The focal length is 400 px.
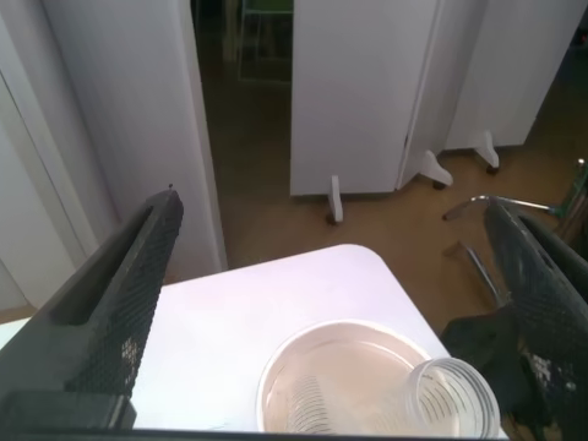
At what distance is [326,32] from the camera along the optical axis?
1.10 metres

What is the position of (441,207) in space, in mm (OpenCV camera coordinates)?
(559, -48, 1494)

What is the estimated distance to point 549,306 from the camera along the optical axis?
88 millimetres

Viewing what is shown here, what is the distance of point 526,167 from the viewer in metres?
1.71

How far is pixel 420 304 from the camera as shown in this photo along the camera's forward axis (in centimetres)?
115.3

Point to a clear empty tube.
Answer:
[448,398]

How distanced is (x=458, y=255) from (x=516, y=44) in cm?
85.1

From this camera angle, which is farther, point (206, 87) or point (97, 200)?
point (206, 87)

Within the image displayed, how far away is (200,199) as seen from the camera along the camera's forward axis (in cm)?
93.3

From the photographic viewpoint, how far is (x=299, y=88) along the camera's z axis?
120.3 centimetres

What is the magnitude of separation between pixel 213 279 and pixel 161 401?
96mm

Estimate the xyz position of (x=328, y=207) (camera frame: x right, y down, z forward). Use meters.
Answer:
(0.132, -0.048, 1.492)

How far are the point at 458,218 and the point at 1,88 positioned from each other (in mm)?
1357

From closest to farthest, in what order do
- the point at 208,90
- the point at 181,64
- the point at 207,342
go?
the point at 207,342 → the point at 181,64 → the point at 208,90

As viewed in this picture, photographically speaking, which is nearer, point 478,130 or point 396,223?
point 396,223

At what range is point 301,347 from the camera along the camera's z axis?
166 millimetres

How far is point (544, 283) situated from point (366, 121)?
1276 millimetres

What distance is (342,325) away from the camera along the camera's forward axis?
17.0 centimetres
